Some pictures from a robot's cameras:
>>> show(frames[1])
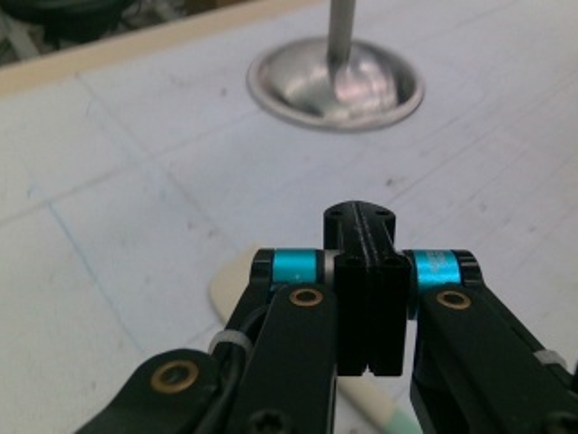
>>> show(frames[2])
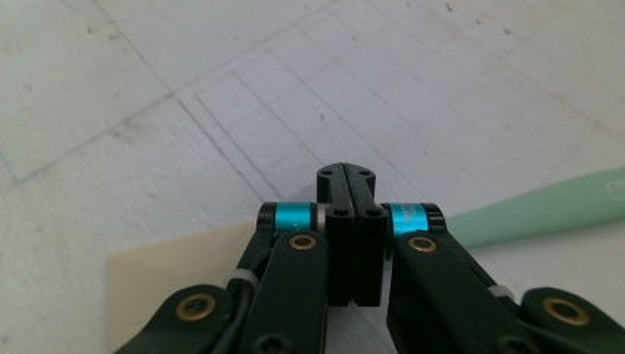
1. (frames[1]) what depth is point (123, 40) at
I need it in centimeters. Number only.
38.2
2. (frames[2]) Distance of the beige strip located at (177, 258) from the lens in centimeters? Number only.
10.6
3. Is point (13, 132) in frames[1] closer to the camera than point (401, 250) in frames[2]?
no
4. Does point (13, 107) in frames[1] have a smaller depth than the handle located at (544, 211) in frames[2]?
no
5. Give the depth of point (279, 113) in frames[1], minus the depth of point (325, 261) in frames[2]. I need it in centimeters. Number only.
23.1
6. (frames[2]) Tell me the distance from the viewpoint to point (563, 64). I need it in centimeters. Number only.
14.7
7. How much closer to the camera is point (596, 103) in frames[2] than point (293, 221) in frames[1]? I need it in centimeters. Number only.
9.2
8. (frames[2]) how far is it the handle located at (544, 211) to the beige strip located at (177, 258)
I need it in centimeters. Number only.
13.0
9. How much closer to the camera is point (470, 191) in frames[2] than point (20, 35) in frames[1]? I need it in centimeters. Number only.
144.0
